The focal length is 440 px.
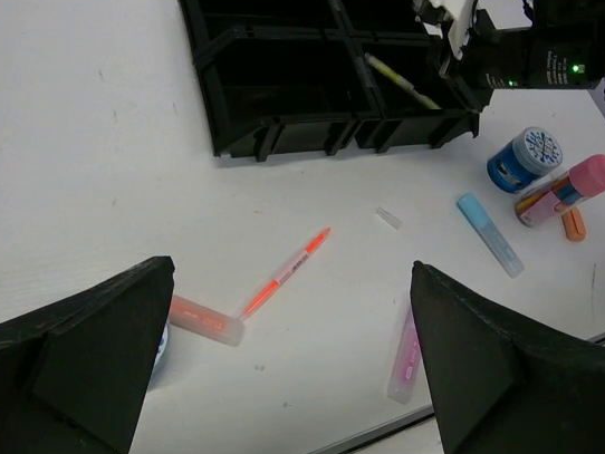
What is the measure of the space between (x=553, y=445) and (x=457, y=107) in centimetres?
56.0

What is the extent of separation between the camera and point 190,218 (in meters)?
0.445

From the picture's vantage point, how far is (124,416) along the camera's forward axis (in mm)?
114

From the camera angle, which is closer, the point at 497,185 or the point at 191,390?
the point at 191,390

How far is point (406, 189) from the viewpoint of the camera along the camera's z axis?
1.801 feet

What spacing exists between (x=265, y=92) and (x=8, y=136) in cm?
27.8

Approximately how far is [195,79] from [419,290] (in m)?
0.457

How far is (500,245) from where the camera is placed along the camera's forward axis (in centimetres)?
54.3

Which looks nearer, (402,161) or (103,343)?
(103,343)

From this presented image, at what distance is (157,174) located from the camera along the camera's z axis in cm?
45.3

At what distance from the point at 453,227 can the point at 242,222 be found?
0.266 m

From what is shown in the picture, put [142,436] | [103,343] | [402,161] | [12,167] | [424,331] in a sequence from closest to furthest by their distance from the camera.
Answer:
1. [103,343]
2. [424,331]
3. [142,436]
4. [12,167]
5. [402,161]

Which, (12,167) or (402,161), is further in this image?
(402,161)

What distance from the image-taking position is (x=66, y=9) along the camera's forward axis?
1.640 ft

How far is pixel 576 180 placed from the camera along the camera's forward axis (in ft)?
1.648

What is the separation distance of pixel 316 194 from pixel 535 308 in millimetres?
307

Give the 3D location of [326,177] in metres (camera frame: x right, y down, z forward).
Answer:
(0.028, -0.058, 0.517)

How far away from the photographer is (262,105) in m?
0.531

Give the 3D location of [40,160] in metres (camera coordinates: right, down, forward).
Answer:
(-0.252, -0.065, 0.421)

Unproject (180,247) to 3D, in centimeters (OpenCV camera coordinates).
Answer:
(-11.9, 1.9, 43.0)

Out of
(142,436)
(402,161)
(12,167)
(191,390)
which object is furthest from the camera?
(402,161)

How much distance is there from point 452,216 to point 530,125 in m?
0.259

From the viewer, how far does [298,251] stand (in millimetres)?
467
